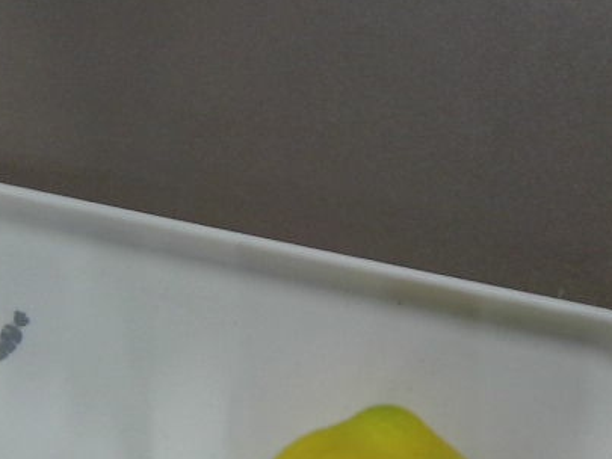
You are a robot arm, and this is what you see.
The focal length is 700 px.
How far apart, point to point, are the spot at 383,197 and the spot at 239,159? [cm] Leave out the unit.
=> 4.3
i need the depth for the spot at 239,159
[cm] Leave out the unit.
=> 20.3
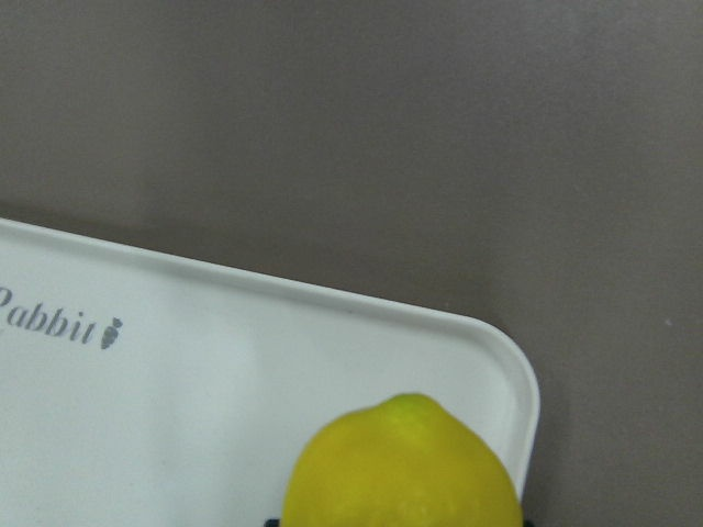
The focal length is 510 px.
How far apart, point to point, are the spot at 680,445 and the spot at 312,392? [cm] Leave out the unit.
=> 15.6
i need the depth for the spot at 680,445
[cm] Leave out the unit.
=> 20.8
